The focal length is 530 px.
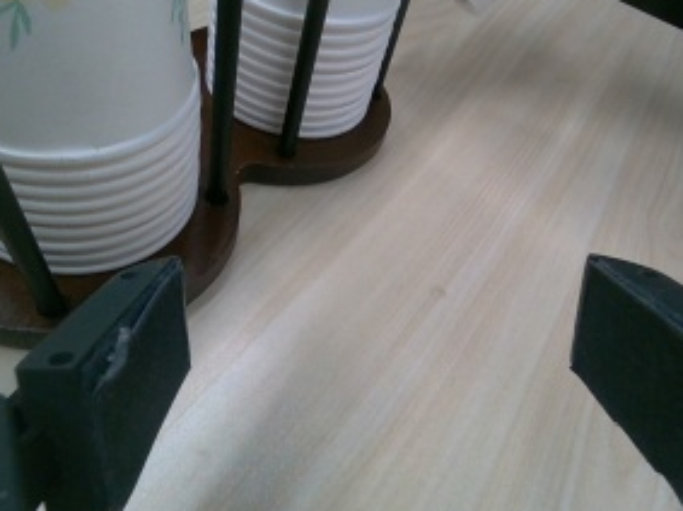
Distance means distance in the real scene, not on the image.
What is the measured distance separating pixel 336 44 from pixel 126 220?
96mm

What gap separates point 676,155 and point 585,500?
231mm

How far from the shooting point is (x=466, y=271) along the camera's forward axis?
0.21 m

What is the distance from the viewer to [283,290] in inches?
7.18

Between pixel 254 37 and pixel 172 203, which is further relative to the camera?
pixel 254 37

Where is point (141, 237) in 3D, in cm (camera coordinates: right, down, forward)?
(-6.1, -0.5, 15.7)

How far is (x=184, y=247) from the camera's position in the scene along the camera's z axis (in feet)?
0.56

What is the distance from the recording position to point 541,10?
39.9 cm

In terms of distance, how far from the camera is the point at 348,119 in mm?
221

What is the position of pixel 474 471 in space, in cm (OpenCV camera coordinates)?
(4.0, 6.5, 15.8)

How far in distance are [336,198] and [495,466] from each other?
0.379ft

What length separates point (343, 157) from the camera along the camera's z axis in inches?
8.56

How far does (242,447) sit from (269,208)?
9.3cm

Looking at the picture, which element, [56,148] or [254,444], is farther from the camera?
[254,444]

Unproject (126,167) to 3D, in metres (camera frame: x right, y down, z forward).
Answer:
(-0.056, -0.023, 0.134)

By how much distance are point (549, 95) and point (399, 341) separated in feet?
0.70

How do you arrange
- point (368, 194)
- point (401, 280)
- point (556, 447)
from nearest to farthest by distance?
point (556, 447), point (401, 280), point (368, 194)

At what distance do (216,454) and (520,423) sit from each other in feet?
0.32

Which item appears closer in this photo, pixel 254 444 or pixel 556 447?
pixel 254 444

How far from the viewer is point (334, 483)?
0.15 metres

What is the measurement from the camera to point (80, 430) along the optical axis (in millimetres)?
64

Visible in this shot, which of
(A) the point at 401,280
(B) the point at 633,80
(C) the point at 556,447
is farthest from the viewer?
(B) the point at 633,80

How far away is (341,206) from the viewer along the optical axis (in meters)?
0.21
